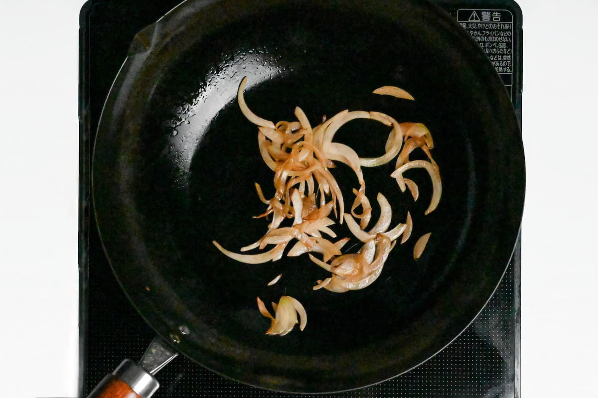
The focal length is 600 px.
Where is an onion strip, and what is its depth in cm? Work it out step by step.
Pixel: (248, 111)
Edge pixels: (238, 84), (274, 129)
Size in the image = √((274 - 238)² + (129 - 84)²) = 58 px
Physical size ≈ 3.9 cm
Depth = focal length × physical size / size in the image = 600 × 3.9 / 58 = 40.3 cm
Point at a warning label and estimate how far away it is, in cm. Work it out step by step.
Pixel: (492, 37)
Edge pixels: (476, 9), (511, 93)
Size in the image = √((511 - 476)² + (93 - 9)²) = 91 px
Physical size ≈ 6.4 cm
Depth = focal length × physical size / size in the image = 600 × 6.4 / 91 = 42.2 cm
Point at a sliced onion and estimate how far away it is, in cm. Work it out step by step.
Pixel: (253, 257)
Edge pixels: (214, 245), (281, 253)
Size in the image = √((281 - 214)² + (253 - 245)²) = 67 px
Physical size ≈ 4.6 cm
Depth = focal length × physical size / size in the image = 600 × 4.6 / 67 = 41.2 cm
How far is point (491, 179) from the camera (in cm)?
39.3
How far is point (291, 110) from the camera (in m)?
0.411
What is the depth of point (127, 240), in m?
0.398
